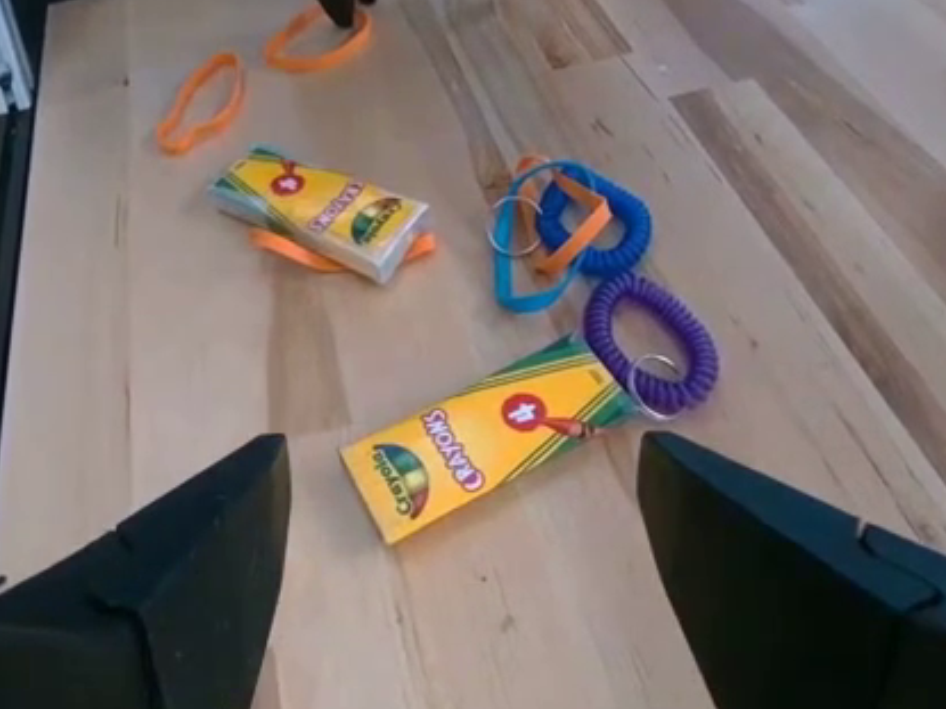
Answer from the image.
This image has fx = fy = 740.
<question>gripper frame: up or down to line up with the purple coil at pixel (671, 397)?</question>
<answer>Down.</answer>
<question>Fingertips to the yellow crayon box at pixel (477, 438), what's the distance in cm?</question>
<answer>14.0 cm.</answer>
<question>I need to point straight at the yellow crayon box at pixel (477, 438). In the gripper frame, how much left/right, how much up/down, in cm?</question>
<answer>Right by 1.2 cm, then down by 6.5 cm.</answer>
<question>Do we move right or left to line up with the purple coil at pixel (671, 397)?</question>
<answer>Right.</answer>
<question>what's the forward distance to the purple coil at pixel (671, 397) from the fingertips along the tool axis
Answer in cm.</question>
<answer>13.7 cm.</answer>
